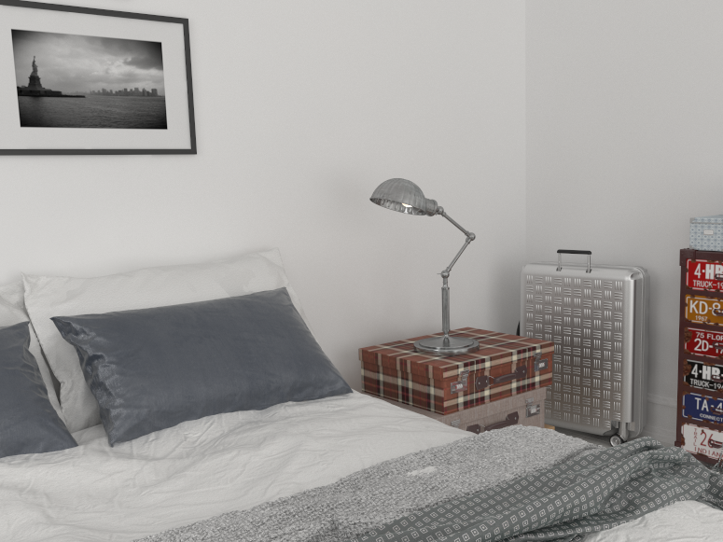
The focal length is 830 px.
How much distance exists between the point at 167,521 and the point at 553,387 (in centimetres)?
241

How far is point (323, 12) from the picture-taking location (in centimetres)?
346

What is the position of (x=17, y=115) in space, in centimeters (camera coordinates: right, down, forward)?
(-111, -50, 275)

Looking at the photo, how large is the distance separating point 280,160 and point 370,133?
49cm

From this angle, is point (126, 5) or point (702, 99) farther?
point (702, 99)

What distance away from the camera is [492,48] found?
161 inches

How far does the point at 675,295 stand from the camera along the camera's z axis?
367 cm

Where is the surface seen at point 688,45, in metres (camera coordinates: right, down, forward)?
(1.41, -0.97, 3.52)

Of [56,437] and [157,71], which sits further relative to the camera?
[157,71]

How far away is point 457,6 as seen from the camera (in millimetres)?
3920

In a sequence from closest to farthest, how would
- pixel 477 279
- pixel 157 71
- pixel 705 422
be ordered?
pixel 157 71 < pixel 705 422 < pixel 477 279

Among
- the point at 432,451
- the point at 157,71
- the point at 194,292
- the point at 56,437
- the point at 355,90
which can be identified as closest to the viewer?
the point at 432,451

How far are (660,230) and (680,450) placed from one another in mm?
1986

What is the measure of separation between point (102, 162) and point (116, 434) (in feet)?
3.52

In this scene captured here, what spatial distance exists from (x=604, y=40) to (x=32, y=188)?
2.59 m

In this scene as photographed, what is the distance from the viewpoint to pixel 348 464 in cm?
203

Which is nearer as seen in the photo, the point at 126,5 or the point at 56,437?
the point at 56,437

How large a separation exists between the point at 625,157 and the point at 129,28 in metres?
2.23

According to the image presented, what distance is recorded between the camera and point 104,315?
2.55m

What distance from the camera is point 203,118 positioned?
317cm

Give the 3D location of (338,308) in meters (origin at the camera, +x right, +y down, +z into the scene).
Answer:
(-0.10, 0.16, 3.61)

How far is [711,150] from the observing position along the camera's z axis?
11.4ft

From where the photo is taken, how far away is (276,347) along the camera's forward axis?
105 inches
